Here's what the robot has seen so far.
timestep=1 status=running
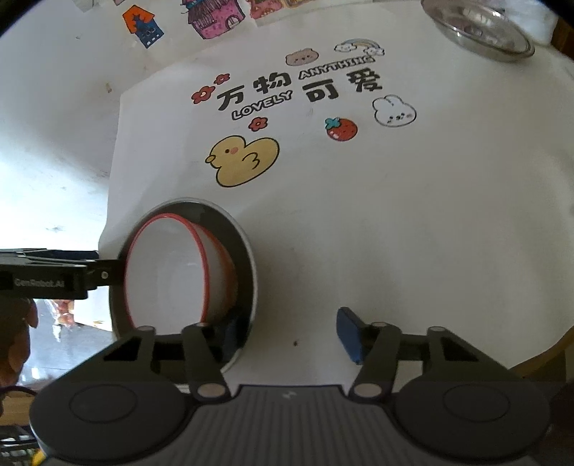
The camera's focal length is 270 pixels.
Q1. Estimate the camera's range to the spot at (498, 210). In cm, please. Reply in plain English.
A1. Roughly 16.3 cm.

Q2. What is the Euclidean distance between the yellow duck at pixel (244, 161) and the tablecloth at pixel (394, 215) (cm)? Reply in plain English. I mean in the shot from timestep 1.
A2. ~13.8 cm

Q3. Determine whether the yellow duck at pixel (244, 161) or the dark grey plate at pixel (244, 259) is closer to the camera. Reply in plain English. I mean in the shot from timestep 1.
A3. The dark grey plate is in front.

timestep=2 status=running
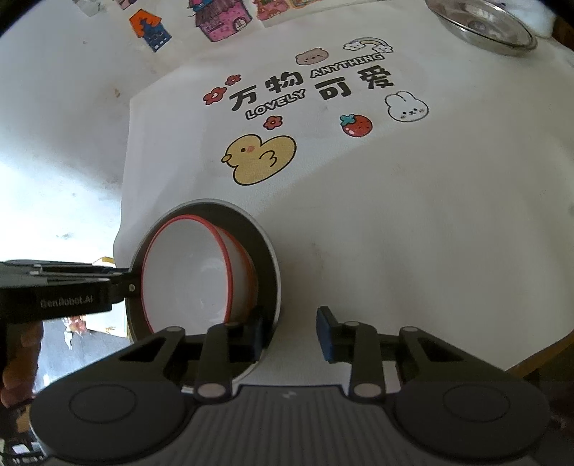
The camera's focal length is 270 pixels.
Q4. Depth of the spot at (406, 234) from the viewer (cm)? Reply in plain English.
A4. I'd say 17.9 cm.

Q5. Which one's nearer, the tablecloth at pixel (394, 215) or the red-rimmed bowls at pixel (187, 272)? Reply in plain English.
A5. The red-rimmed bowls is closest.

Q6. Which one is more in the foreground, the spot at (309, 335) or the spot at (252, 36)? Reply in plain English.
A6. Should be the spot at (309, 335).

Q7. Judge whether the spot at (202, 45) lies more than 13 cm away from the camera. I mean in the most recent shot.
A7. yes

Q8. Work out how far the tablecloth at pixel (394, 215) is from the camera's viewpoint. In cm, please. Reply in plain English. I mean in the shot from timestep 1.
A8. That's 18.5 cm.

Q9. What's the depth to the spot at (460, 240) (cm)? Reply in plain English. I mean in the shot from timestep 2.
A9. Looks like 16.5 cm.

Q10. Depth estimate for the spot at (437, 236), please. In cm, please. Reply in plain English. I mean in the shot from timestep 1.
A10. Approximately 17.3 cm.

